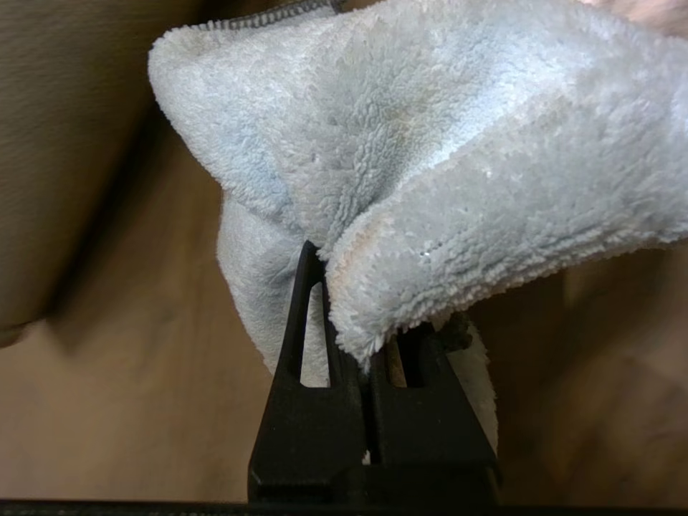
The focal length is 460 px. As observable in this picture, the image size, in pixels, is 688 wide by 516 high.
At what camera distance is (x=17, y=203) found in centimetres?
23.4

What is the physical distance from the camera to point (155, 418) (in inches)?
11.91

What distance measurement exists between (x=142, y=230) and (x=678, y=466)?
0.281m

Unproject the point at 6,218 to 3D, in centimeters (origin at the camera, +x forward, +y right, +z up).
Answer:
(23.7, -18.4, 2.2)

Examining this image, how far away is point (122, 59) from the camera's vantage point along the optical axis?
0.209 meters

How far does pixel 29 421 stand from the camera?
0.430 meters

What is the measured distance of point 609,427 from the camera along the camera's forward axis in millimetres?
169

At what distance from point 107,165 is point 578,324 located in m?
0.246

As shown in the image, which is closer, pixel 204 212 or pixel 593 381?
pixel 593 381

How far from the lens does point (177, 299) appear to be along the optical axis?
0.270 m

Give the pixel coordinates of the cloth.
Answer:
(459, 157)

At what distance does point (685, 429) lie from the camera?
157mm

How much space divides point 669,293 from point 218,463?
24.5 cm

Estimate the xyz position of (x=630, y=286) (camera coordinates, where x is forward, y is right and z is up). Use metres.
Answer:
(0.160, 0.096, -0.010)

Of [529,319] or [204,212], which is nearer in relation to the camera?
[529,319]

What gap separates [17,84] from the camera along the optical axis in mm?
195

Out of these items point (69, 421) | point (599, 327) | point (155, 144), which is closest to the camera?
point (599, 327)
